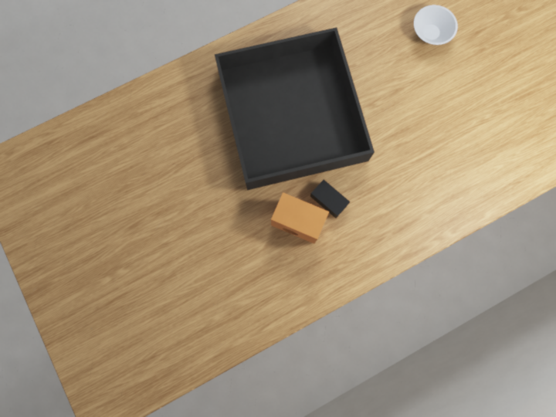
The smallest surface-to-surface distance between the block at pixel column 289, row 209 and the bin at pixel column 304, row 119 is 38 millimetres.
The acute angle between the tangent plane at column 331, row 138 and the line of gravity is 90°.
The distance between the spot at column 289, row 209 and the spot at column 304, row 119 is 225 millimetres.
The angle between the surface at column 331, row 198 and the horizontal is 0°.
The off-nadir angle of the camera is 11°.
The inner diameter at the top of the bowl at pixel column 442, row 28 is 87 millimetres.
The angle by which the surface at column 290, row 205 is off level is 0°.
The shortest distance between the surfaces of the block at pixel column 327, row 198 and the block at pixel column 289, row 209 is 15 millimetres.
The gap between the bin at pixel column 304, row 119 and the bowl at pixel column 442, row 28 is 171 millimetres.
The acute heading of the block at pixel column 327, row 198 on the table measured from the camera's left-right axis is 41°.
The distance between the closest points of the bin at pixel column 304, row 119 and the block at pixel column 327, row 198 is 21 millimetres.
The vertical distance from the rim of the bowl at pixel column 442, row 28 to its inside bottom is 29 millimetres.
